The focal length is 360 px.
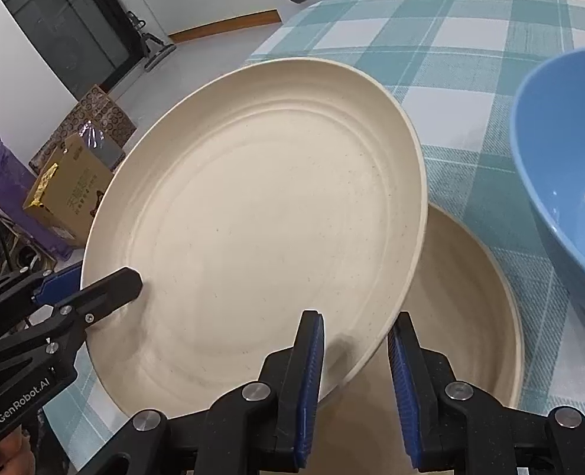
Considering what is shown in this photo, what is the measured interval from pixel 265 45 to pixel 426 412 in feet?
1.690

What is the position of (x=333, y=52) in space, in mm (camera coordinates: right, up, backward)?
(41, 214, -379)

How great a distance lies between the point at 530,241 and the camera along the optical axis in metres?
0.177

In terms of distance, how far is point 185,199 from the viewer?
0.208 metres

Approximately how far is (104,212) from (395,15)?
400 mm

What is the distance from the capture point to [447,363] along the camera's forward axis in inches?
3.34

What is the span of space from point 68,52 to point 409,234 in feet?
8.427

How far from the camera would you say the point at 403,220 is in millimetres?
129

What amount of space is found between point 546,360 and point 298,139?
0.172 meters

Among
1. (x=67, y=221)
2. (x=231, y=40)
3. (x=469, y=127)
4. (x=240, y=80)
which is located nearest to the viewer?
(x=240, y=80)

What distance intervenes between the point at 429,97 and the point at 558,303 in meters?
0.201

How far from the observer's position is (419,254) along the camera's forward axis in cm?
11.0

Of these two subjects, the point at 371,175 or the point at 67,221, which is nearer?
the point at 371,175

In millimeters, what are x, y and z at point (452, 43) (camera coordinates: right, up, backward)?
(157, 202, -307)

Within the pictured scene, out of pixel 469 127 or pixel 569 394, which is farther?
pixel 469 127

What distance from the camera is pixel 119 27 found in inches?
77.53

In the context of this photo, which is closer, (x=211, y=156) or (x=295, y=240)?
(x=295, y=240)

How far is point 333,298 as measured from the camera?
142mm

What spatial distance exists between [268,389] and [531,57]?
0.351m

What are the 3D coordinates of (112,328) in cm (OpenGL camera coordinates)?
(-10.3, -5.0, -18.2)

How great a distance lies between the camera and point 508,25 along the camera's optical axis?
0.293 meters

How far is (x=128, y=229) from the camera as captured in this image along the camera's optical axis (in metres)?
0.217

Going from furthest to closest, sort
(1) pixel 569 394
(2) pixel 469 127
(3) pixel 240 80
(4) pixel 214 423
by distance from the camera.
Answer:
(2) pixel 469 127 > (3) pixel 240 80 > (1) pixel 569 394 > (4) pixel 214 423
